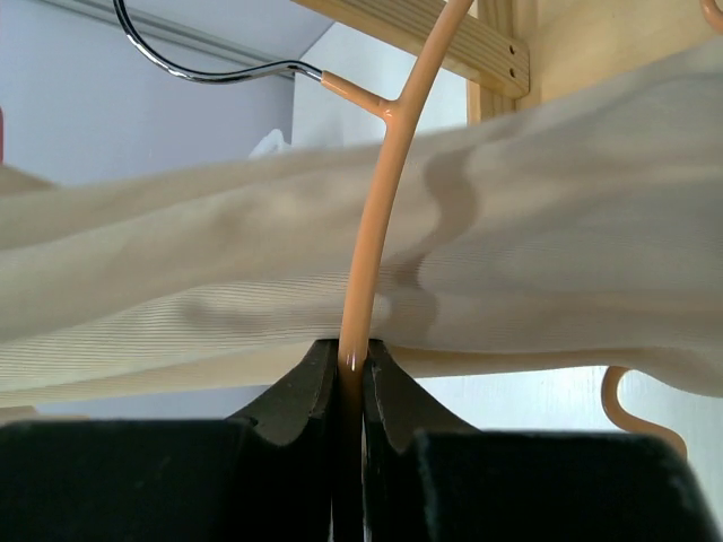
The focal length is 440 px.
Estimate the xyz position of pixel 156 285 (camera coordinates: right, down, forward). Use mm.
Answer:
(-88, 4, 189)

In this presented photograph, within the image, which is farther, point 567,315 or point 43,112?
point 43,112

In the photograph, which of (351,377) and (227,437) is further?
(351,377)

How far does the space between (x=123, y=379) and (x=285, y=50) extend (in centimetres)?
88.8

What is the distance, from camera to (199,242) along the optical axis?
0.651ft

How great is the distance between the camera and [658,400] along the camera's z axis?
0.955ft

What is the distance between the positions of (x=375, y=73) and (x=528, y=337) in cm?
56.6

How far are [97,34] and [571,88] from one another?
0.817m

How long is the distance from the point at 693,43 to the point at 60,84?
0.886 m

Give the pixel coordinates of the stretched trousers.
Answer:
[542, 226]

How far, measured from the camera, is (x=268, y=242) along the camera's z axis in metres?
0.199

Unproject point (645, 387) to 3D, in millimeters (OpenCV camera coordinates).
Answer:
(193, 77, 298)

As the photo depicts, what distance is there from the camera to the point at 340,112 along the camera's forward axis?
710 millimetres

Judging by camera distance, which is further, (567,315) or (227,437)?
(567,315)

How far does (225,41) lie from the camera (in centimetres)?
87.1

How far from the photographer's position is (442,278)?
0.159m

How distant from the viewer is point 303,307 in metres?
0.143

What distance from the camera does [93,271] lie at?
191mm
